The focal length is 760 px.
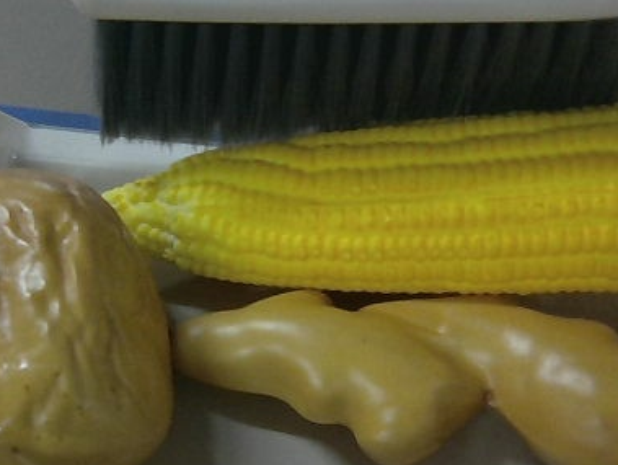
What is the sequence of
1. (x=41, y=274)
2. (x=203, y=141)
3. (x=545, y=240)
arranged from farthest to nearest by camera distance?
1. (x=203, y=141)
2. (x=545, y=240)
3. (x=41, y=274)

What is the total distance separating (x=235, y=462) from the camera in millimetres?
205

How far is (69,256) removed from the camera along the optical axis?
171 millimetres

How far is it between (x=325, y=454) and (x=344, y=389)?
0.028 m

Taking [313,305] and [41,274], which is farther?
[313,305]

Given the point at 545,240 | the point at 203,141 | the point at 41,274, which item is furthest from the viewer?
the point at 203,141

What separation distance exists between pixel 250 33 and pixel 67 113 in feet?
0.364

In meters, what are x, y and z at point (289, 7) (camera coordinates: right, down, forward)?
(-0.004, -0.050, 0.169)

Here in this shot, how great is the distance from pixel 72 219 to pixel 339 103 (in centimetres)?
7.8

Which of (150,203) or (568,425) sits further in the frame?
(150,203)

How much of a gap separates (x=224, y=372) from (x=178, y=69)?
81 mm

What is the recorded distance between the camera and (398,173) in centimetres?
20.1

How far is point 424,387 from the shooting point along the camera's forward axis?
0.187m

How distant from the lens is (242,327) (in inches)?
7.88

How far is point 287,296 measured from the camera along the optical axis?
20.6 centimetres

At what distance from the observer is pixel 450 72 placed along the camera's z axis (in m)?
0.203

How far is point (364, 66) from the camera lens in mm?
201

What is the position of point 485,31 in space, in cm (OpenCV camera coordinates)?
(4.4, -5.0, 19.5)

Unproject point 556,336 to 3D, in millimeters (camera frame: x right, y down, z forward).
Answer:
(61, 26, 192)

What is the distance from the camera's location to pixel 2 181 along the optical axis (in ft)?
0.590

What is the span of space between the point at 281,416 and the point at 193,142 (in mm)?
82
